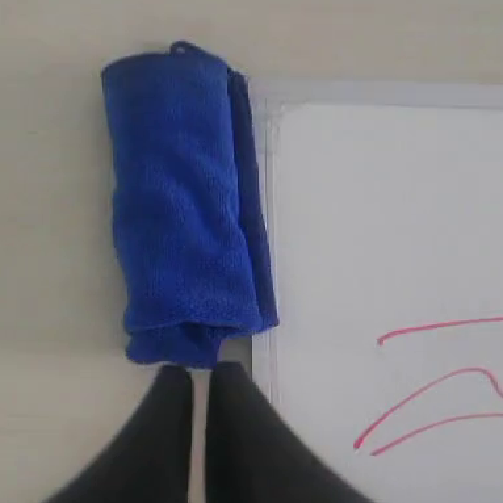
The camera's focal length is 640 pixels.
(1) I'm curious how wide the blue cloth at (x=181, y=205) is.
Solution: 7.7 centimeters
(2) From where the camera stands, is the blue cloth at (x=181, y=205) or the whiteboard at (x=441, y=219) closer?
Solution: the blue cloth
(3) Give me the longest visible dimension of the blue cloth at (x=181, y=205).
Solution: 16.1 centimeters
